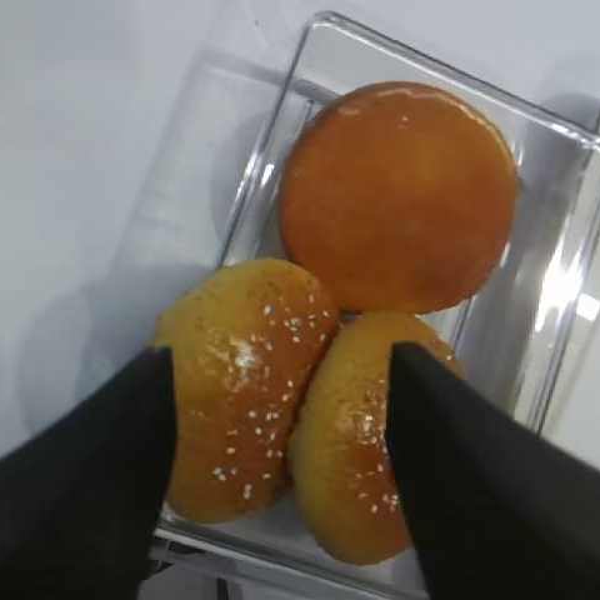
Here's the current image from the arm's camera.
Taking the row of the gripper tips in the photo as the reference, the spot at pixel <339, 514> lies below it.
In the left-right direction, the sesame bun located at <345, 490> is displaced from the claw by 2 cm right.
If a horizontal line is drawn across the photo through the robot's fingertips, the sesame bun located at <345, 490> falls below it.
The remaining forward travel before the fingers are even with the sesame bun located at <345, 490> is 5 cm.
